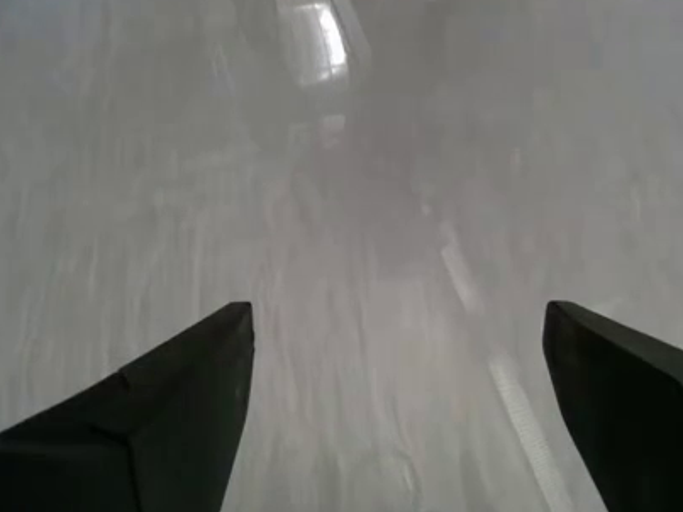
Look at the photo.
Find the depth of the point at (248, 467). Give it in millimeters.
179 millimeters

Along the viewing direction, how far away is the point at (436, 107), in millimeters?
245 millimeters

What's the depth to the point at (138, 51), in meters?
0.280 meters

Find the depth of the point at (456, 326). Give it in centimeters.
19.6 centimeters

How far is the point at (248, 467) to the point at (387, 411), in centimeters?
4.8 centimeters

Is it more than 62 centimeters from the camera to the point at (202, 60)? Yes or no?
no

